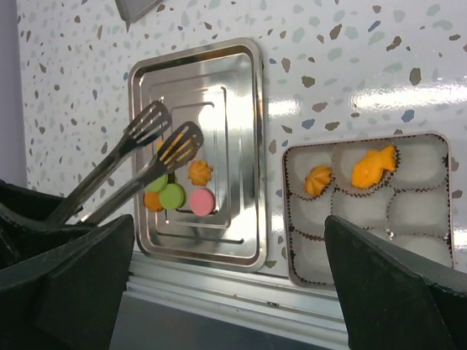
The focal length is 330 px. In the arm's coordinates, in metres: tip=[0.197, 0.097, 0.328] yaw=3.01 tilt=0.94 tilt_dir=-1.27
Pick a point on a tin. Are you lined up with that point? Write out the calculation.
Tin: at (414, 211)
Spot straight below the gripper: (348, 188)
Gap right in the image ≈ 0.071 m
Gap up in the image ≈ -0.025 m
Image right, in the arm's axes = (cos(yaw), sin(yaw)) = (cos(3.01), sin(3.01)) = (-0.991, 0.131)
Image up, in the arm's axes = (-sin(yaw), cos(yaw)) = (-0.131, -0.991)
Move = gap right × image right + gap up × image up = 0.071 × (-0.991, 0.131) + (-0.025) × (-0.131, -0.991) = (-0.067, 0.034) m
Target = tip + move = (0.197, 0.097) + (-0.067, 0.034) = (0.130, 0.131) m
Distance to move = √((-0.067)² + 0.034²) = 0.075 m
Lined up (within 0.02 m)? 0.075 ≥ 0.02, so no
